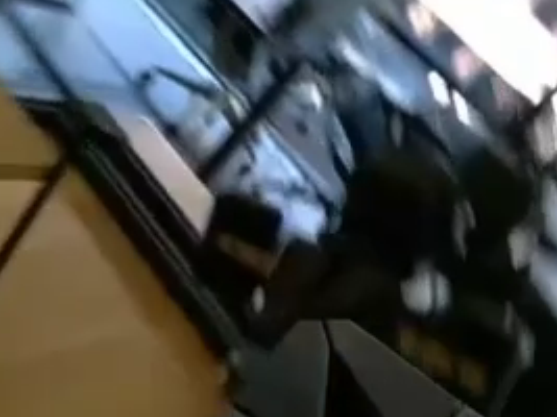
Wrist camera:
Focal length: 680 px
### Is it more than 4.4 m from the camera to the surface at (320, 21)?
No

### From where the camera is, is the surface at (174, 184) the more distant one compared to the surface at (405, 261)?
Yes

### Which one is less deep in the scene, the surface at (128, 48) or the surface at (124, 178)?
The surface at (124, 178) is nearer the lens.

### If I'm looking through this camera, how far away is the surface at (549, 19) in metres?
About 2.97 m.

